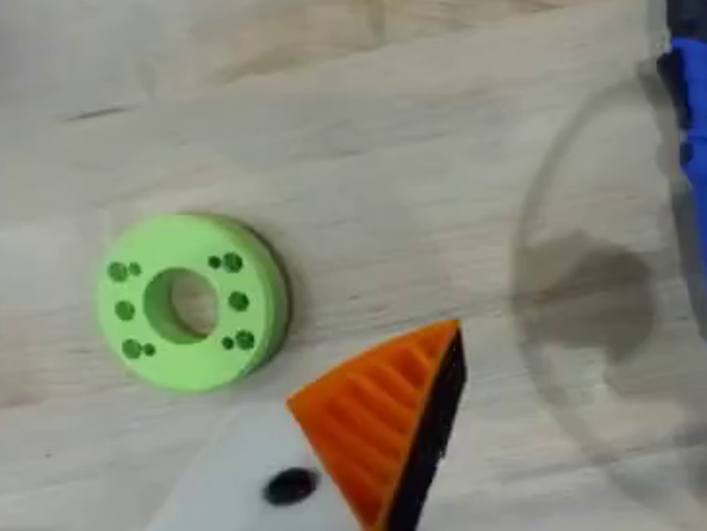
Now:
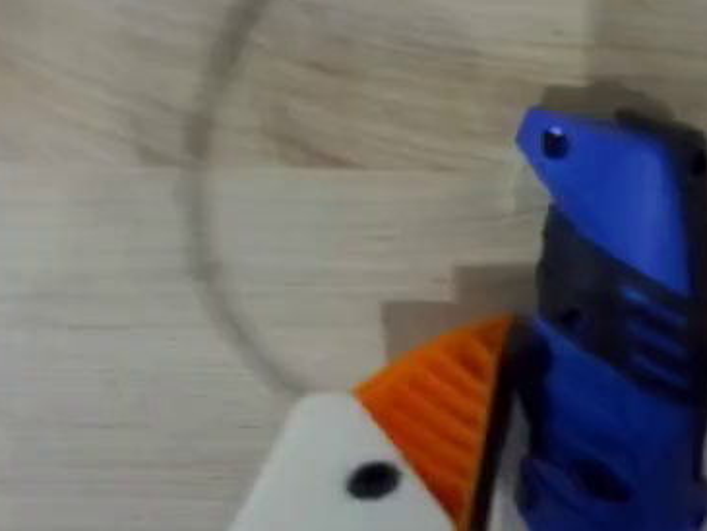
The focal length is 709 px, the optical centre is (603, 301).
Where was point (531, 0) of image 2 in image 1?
out of view
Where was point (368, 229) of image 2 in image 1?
[569, 40]
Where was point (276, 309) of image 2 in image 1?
[525, 101]
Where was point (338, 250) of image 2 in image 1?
[554, 57]
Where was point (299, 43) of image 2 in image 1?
out of view
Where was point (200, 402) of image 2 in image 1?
[489, 170]
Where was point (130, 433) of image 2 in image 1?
[453, 199]
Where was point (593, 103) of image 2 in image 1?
out of view
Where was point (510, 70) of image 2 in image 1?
out of view
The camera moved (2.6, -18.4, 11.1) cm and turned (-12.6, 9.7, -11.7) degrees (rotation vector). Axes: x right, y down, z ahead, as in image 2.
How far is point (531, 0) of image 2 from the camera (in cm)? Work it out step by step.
In image 1: out of view, so can't triangulate
Estimated depth ~ 17.3 cm
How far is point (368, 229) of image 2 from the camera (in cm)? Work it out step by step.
In image 1: (569, 40)
Lens distortion: small
Without the rotation = (569, 40) rotated by (12.6, -9.7, 11.7) degrees = (515, -177)
Shift in y = -177 - 229 = -406 px
Pixels from centre = -177 - 301 = -478 px
Depth = (focal length * move down - pixels from centre * move ahead) / shift = (709 * (-18.4) - (-478) * 11.1) / (-406) = (-13045.6 - (-5305.8)) / (-406) = -7739.8 / (-406) = 19.1 cm
